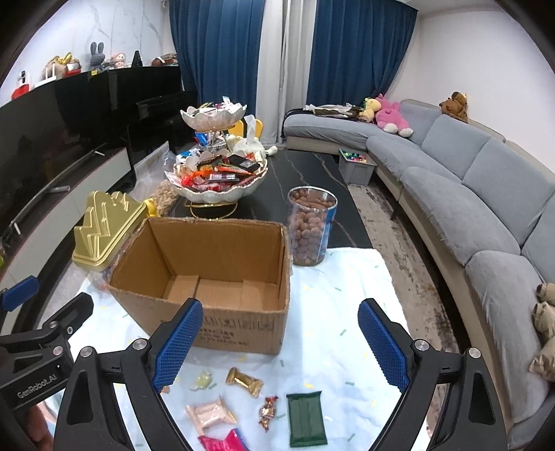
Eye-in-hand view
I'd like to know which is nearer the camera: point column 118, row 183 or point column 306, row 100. point column 118, row 183
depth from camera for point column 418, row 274 about 96cm
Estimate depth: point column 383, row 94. about 201cm
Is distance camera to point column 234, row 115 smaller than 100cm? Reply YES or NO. YES
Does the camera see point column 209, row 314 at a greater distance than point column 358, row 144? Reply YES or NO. NO
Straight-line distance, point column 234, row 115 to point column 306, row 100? about 216cm
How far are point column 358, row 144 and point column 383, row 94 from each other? about 120cm
